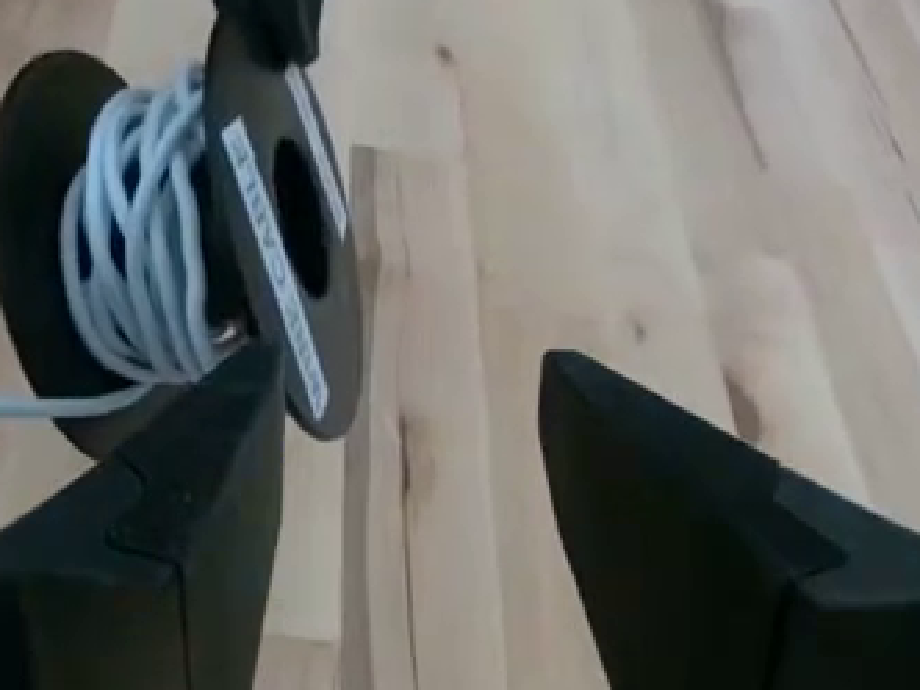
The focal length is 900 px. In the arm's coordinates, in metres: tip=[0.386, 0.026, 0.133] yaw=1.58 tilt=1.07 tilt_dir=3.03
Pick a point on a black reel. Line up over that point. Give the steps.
Black reel: pixel (272, 253)
Spot straight below the gripper: (246, 668)
Gap right in the picture ≈ -0.018 m (measured parallel to the ground, though from here the point appears right of the landing spot)
Gap up in the picture ≈ 0.021 m
Picture right, in the arm's axes = (cos(yaw), sin(yaw)) = (cos(1.58), sin(1.58)) = (-0.009, 1.000)
Picture up, in the arm's axes = (-sin(yaw), cos(yaw)) = (-1.000, -0.009)
Move = gap right * picture right + gap up * picture up = -0.018 * (-0.009, 1.000) + 0.021 * (-1.000, -0.009) = (-0.021, -0.018) m
New position = tip + move = (0.386, 0.026) + (-0.021, -0.018) = (0.365, 0.008) m
Length of the move = sqrt((-0.021)^2 + (-0.018)^2) = 0.028 m
Lined up before the move (within 0.02 m)? 0.028 >= 0.02, so no
